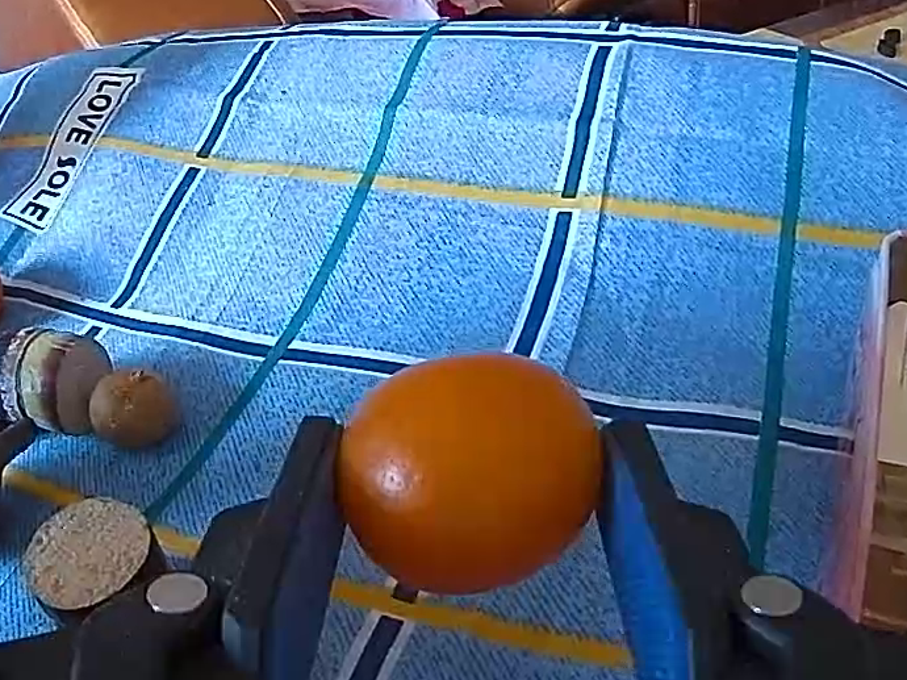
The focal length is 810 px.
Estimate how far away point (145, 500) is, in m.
0.209
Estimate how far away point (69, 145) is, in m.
0.355
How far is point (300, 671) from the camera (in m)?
0.077
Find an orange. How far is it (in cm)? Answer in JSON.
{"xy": [467, 461], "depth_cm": 10.2}
